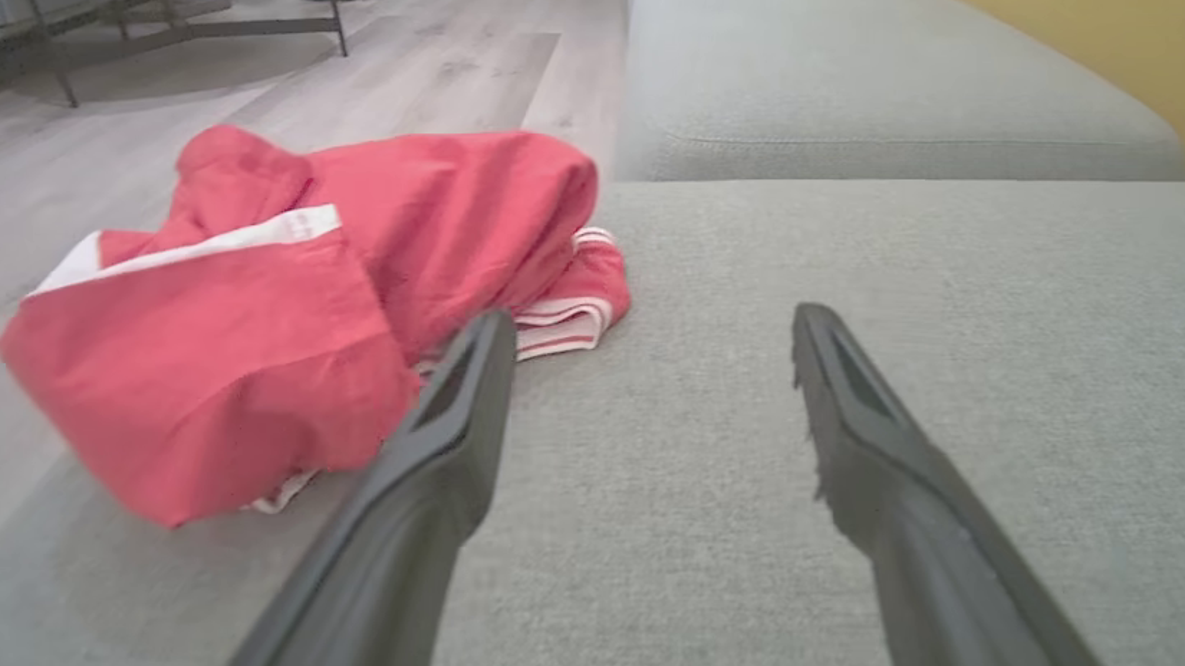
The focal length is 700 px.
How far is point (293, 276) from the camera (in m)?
0.240
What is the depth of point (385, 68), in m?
2.043
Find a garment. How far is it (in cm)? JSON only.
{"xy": [219, 346], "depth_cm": 21.5}
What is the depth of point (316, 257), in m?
0.247
